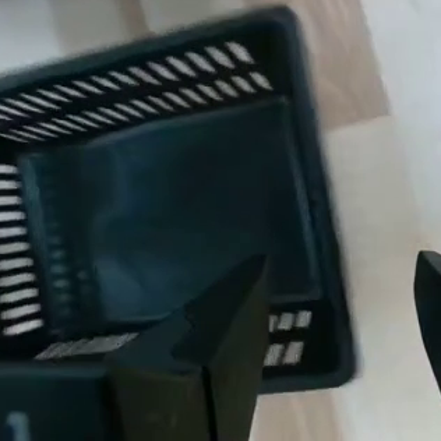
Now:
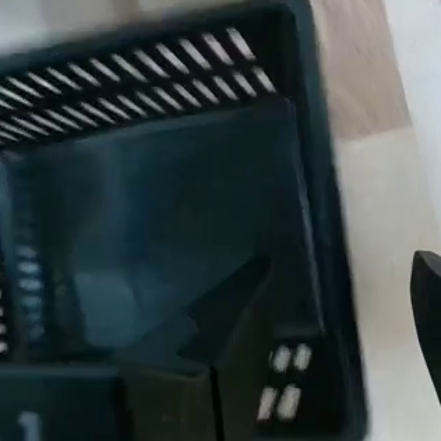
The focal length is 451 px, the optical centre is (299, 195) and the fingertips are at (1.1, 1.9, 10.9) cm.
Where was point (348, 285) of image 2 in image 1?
[339, 262]
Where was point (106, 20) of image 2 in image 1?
[116, 31]
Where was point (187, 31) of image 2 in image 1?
[192, 45]
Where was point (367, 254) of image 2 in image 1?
[356, 232]
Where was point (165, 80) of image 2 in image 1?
[174, 84]
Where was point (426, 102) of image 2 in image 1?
[403, 93]
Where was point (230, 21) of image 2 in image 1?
[229, 36]
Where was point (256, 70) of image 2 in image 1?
[253, 74]
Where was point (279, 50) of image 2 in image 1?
[272, 58]
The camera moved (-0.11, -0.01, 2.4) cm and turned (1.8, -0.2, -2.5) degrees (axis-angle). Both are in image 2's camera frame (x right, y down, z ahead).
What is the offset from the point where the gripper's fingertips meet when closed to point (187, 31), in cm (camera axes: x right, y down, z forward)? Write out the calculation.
In image 1: (192, 45)
Lens distortion: small
With the camera's turn undone = (192, 45) rotated by (-1.8, 0.2, 2.5) degrees = (201, 56)
Disparity in y = 56 - 31 = 25 px
Pixels from centre = 56 - 195 = -139 px
Depth = (focal length · move down - pixels from centre · move ahead) / disparity = (451 · (-0.01) - (-139) · 2.4) / 25 = (-4.51 - (-333.6)) / 25 = 329.09 / 25 = 13.2 cm
Right of the camera = (x - centre x) · depth / focal length = (187 - 299) · 13.2 / 451 = -3.3 cm
Down from the camera = (y - centre y) · depth / focal length = (31 - 195) · 13.2 / 451 = -4.8 cm
From the fingertips = (right, down, depth) - fingertips = (-3.3, -4.8, 13.2) - (1.1, 1.9, 10.9) = (-4.4, -6.7, 2.3) cm
Between the fingers? no
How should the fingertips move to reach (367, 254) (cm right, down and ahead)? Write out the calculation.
In image 1: (356, 232)
Lens distortion: small
With the camera's turn undone = (356, 232) rotated by (-1.8, 0.2, 2.5) degrees = (356, 249)
Disparity in x = 356 - 367 = -11 px
Pixels from centre = 356 - 299 = 57 px
Depth = (focal length · move right - pixels from centre · move ahead) / disparity = (451 · (-0.11) - 57 · 2.4) / (-11) = (-49.61 - 136.8) / (-11) = -186.41 / (-11) = 16.9 cm
Right of the camera = (x - centre x) · depth / focal length = (367 - 299) · 16.9 / 451 = 2.5 cm
Down from the camera = (y - centre y) · depth / focal length = (254 - 195) · 16.9 / 451 = 2.2 cm
From the fingertips = (right, down, depth) - fingertips = (2.5, 2.2, 16.9) - (1.1, 1.9, 10.9) = (1.4, 0.3, 6.0) cm
Between the fingers? no
